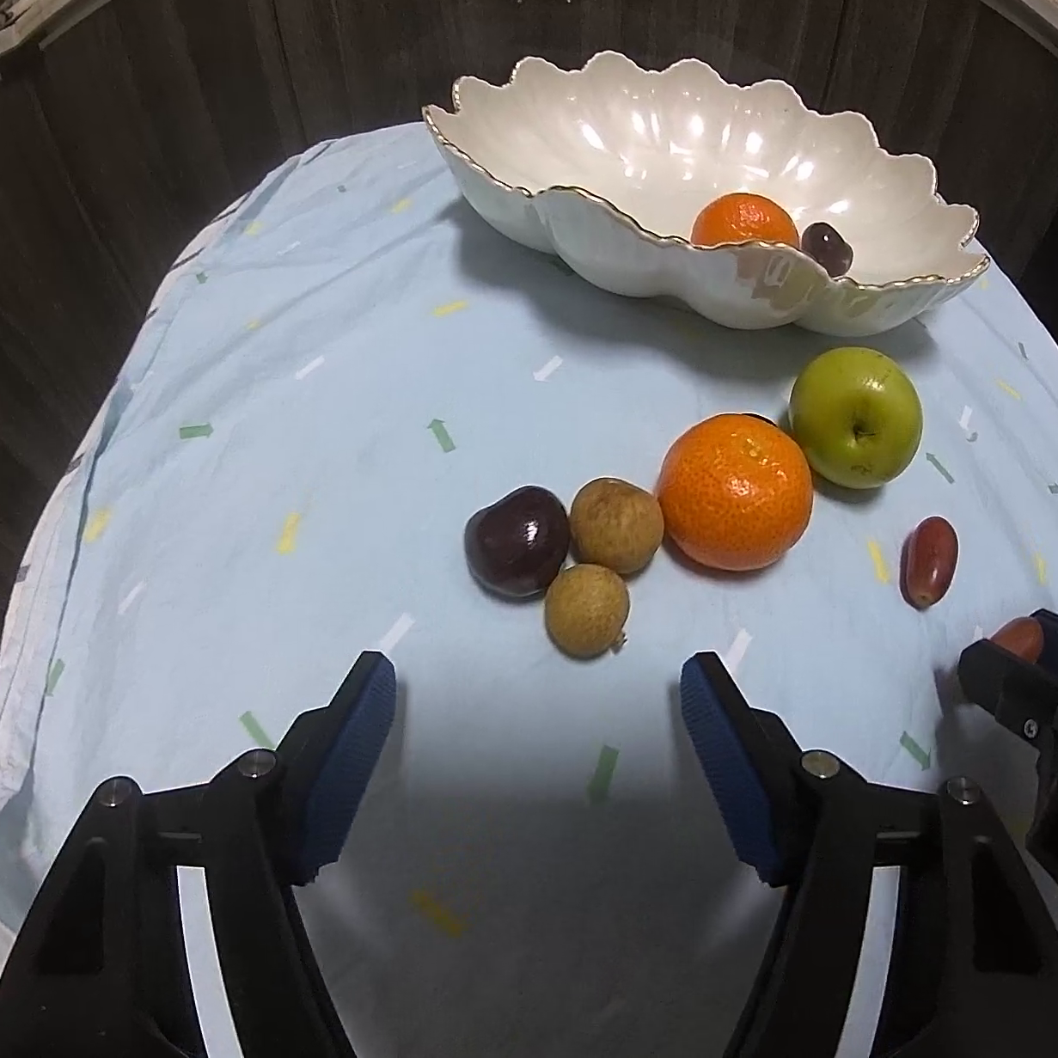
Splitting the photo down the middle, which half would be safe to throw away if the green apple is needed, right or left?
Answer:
left
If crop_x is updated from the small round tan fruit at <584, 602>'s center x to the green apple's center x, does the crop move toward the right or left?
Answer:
right
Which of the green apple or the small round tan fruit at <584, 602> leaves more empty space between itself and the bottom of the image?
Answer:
the green apple
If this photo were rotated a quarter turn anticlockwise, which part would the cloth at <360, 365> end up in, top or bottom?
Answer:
bottom
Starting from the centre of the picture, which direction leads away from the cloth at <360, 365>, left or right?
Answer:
right
